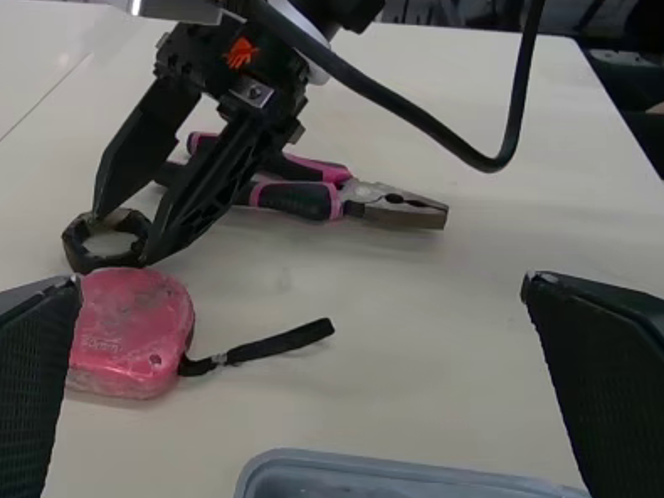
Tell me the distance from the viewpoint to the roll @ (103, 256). 291 mm.
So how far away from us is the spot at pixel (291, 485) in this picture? 204 mm.
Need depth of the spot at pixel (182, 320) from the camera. 259 mm.
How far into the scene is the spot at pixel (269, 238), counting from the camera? 329 mm.
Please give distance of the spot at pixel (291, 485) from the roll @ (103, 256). 145 mm.
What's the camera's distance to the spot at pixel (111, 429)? 227 mm.
